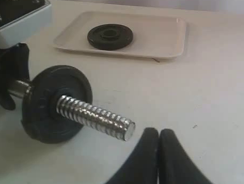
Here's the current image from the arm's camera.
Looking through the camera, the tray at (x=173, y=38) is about 55.3 cm away.
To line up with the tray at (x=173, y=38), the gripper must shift right.
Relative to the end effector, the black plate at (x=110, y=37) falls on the left.
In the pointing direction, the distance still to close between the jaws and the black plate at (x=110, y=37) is 41.9 cm.
